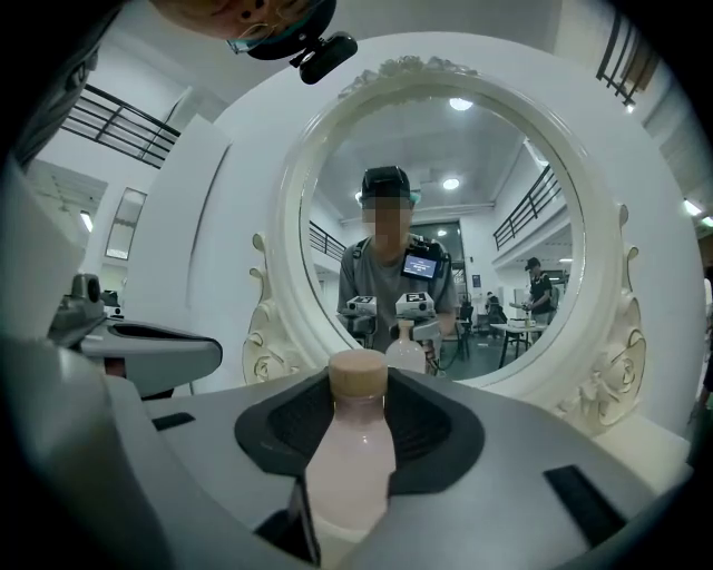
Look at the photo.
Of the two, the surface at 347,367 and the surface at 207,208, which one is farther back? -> surface at 207,208
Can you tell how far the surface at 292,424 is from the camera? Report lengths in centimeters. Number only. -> 6.0
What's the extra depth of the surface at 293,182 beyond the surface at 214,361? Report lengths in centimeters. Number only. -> 15.7
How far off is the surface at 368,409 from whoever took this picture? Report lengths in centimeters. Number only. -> 8.6
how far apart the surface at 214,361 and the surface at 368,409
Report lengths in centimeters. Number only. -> 12.9
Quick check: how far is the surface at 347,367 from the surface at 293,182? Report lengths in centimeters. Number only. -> 31.1
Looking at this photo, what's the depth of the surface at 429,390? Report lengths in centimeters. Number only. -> 6.7
